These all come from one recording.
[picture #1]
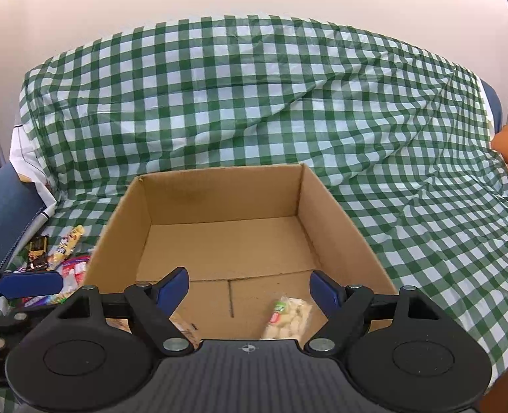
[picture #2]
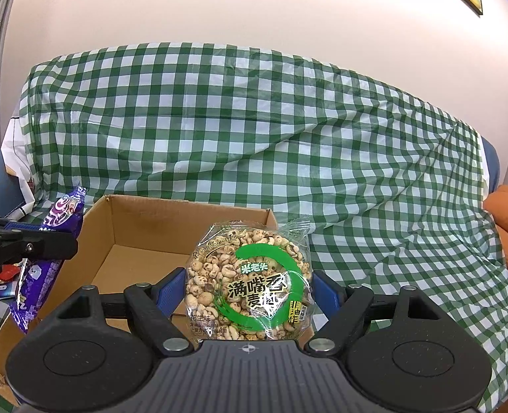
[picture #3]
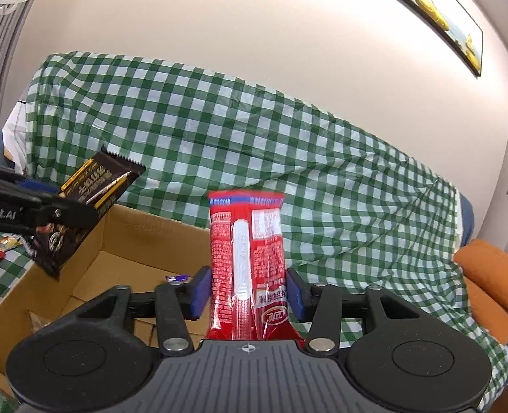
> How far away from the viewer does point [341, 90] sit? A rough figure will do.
About 0.76 metres.
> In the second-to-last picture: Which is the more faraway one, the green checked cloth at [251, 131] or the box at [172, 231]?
The green checked cloth.
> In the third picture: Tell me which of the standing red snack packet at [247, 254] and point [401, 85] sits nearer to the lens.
The standing red snack packet at [247, 254].
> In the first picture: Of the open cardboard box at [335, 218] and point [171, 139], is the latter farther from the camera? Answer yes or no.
Yes.
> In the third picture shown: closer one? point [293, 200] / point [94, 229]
Point [94, 229].
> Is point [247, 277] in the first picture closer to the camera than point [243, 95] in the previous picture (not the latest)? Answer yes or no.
Yes.
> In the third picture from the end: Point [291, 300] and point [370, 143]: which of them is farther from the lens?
Point [370, 143].
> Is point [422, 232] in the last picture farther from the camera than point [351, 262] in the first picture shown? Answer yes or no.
Yes.
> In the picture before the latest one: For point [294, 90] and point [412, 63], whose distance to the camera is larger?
Point [412, 63].
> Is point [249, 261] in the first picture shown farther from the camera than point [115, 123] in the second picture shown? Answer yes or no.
No.
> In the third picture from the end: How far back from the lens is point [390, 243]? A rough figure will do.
About 0.41 metres.
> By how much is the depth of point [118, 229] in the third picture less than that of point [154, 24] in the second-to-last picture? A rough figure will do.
0.18 metres.
